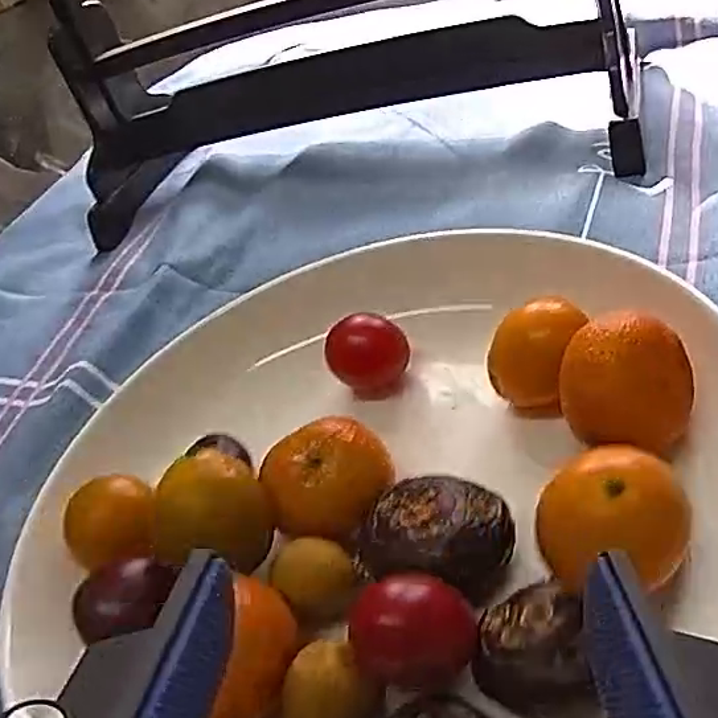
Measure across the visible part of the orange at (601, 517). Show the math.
Physical size ≈ 4.0 cm
Endpoints: (534, 516), (692, 519)
Size in the image = √((692 - 534)² + (519 - 516)²) = 158 px
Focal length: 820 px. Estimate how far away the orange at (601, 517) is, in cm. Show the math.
Distance from the camera = focal length × physical size / size in the image = 820 × 4.0 / 158 = 20.8 cm
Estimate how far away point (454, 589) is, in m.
0.200
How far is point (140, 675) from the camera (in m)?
0.089
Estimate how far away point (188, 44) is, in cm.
48.0
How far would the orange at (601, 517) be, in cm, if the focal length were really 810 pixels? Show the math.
Distance from the camera = focal length × physical size / size in the image = 810 × 4.0 / 158 = 20.5 cm
